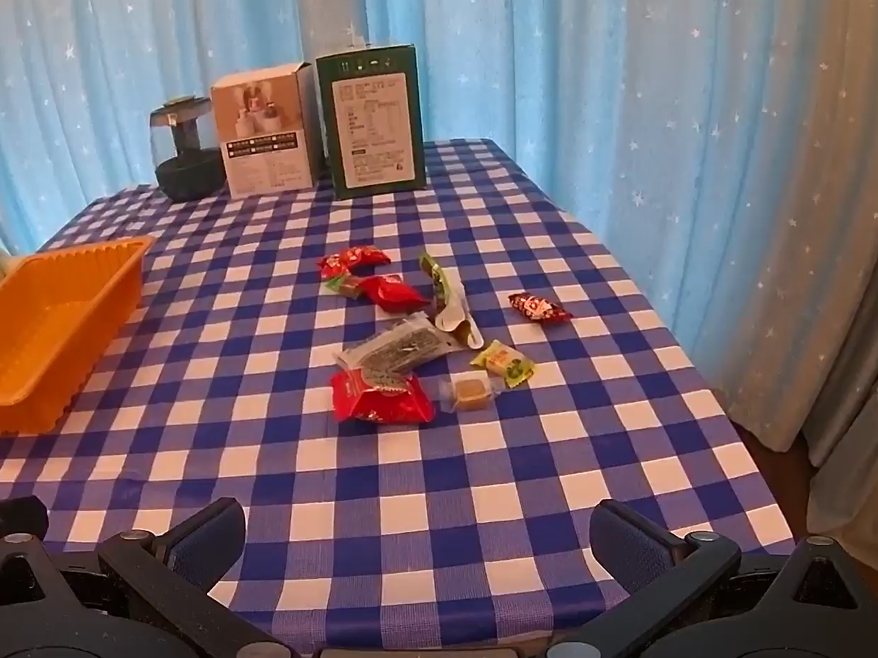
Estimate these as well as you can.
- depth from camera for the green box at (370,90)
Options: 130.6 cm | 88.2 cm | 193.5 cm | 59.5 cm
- 59.5 cm
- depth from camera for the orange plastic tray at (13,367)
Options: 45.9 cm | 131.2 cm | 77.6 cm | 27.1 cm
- 45.9 cm
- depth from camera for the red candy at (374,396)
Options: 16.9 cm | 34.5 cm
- 34.5 cm
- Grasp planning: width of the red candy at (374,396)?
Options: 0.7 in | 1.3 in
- 1.3 in
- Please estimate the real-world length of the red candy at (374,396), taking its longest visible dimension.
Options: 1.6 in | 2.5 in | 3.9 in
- 2.5 in
